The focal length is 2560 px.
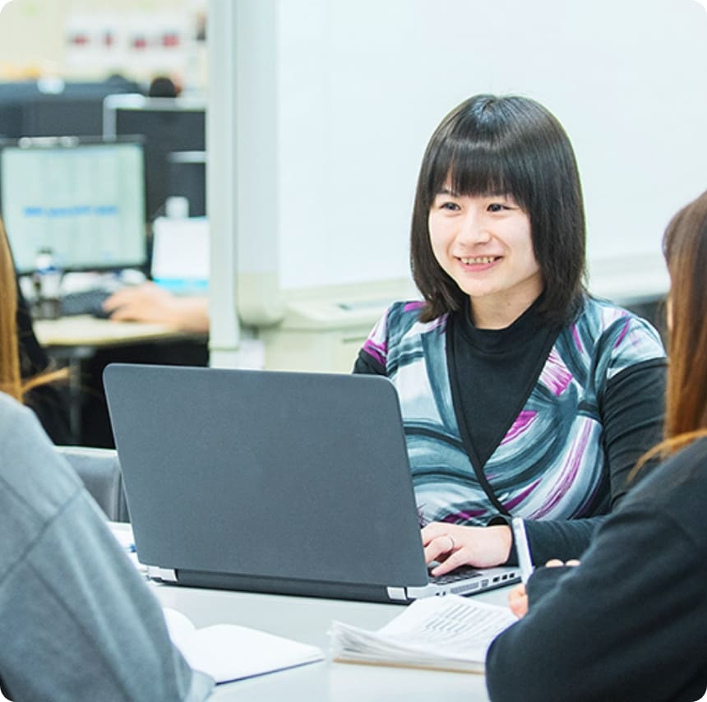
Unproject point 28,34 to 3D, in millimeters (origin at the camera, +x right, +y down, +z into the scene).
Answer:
(-2372, -2312, 18684)

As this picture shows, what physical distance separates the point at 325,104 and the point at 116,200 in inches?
109

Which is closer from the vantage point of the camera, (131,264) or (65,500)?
(65,500)

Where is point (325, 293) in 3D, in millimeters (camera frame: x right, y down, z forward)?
(-69, -140, 6272)

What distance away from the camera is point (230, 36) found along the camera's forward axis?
19.6 ft

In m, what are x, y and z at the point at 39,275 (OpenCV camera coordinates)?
(-1.03, -0.25, 8.38)

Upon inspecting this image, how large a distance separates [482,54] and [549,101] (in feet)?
1.77

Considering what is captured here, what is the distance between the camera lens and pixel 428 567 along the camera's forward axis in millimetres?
3134

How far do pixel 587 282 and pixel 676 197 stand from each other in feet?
15.7

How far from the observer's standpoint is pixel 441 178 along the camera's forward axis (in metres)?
3.66

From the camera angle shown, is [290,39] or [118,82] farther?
[118,82]

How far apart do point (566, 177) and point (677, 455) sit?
1.54 m

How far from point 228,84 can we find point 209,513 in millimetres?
3054

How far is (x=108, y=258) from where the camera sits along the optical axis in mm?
8819

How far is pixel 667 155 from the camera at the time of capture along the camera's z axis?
826cm

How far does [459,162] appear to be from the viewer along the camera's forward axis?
11.8ft

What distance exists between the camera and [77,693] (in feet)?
6.74

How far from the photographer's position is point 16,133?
1017 cm

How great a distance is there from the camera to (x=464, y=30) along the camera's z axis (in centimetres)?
665

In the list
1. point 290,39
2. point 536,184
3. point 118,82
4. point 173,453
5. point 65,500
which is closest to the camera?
point 65,500

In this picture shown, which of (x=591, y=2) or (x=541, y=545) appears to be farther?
(x=591, y=2)

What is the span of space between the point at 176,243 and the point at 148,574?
17.9 ft

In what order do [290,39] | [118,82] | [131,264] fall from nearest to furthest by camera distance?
[290,39] < [131,264] < [118,82]
